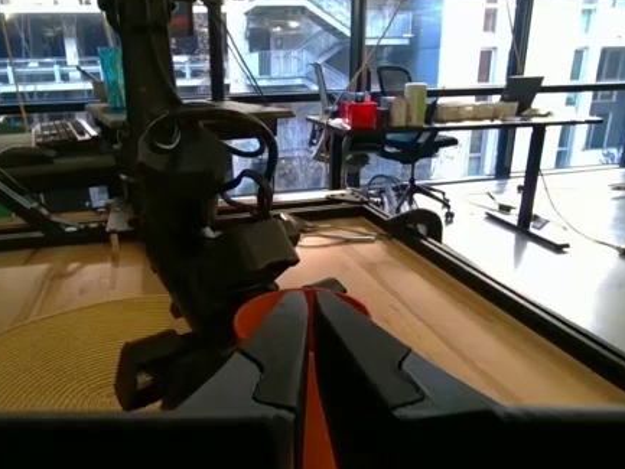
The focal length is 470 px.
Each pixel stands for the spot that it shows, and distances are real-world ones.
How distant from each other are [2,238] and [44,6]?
116.96 inches

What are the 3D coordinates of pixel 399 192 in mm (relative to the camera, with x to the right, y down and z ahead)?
(614, -303, 3449)

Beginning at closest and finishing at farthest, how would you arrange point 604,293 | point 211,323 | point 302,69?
1. point 211,323
2. point 604,293
3. point 302,69

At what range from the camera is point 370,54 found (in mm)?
3469

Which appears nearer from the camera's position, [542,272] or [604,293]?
[604,293]

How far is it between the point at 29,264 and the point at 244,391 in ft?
2.149

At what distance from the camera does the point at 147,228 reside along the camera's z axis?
354mm

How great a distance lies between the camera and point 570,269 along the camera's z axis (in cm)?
257.4

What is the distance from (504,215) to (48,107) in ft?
10.654

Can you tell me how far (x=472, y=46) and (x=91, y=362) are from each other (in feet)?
12.732

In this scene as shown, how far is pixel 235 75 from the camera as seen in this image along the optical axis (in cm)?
335.7

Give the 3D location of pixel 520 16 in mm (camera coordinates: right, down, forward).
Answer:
(1574, -1666, 3688)

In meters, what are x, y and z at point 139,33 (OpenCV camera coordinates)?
(-0.154, -0.178, 0.399)

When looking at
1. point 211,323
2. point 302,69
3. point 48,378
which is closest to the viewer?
point 211,323

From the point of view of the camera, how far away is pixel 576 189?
3983 millimetres

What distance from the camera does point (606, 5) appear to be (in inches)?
151.20

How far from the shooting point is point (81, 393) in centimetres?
36.0

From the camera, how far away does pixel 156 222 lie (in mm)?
338

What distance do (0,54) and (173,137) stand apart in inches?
134.43

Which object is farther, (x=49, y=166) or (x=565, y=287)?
(x=565, y=287)

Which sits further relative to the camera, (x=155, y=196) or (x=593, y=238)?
(x=593, y=238)

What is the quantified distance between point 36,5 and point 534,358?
11.512 ft

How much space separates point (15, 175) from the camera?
87.0cm
